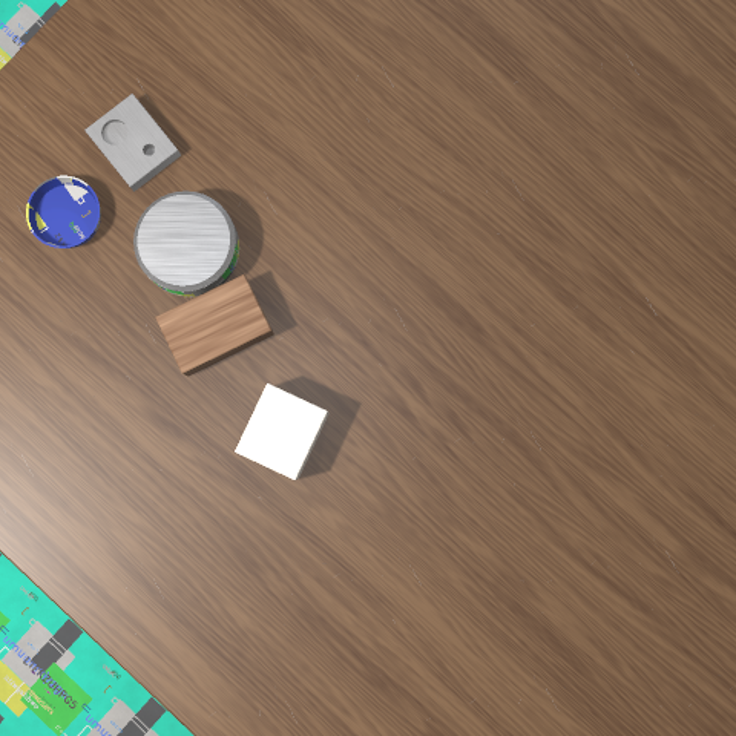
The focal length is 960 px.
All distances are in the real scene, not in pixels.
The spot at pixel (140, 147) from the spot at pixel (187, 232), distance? about 92 mm
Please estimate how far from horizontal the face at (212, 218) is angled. about 1°
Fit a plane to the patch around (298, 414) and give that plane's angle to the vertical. about 90°
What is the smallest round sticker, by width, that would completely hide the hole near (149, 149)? about 11 mm
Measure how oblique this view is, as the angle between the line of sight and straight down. about 5°
